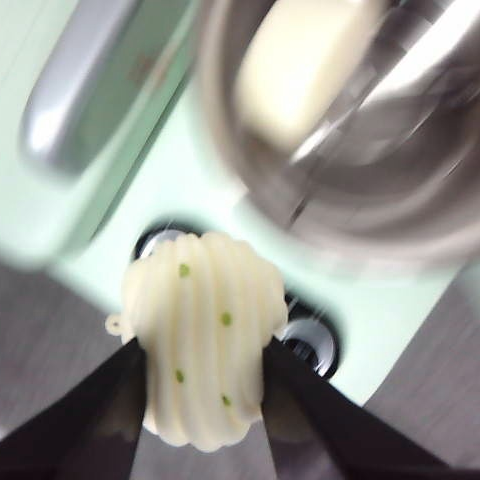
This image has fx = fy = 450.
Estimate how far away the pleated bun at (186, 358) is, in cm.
11.9
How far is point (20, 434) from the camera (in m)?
0.07
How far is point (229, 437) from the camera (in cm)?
11.6
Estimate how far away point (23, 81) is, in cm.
23.1
